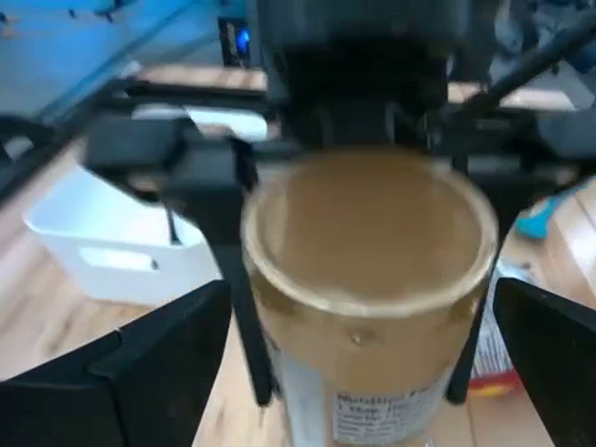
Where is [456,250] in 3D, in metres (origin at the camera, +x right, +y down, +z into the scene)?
(0.041, 0.007, 0.101)

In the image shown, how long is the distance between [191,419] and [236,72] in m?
0.708

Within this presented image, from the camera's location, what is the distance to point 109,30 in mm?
3743

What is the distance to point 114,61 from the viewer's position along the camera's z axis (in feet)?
10.433

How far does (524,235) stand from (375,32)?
370 millimetres

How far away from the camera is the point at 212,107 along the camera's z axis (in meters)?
0.598

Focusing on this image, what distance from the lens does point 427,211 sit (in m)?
0.110

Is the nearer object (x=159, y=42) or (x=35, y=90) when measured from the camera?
(x=35, y=90)

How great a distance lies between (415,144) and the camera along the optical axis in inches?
5.52

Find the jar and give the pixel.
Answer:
(366, 292)

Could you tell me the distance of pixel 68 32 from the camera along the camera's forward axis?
368.5 cm

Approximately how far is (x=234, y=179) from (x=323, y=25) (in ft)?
0.180

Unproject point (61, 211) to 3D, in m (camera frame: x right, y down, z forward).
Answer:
(-0.182, -0.009, 0.326)

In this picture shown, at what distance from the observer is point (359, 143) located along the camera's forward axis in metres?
0.134

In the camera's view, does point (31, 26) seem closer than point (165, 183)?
No

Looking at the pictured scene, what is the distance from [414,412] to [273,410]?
19.0 cm

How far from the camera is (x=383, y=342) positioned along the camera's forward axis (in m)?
0.081

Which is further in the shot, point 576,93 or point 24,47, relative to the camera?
point 24,47
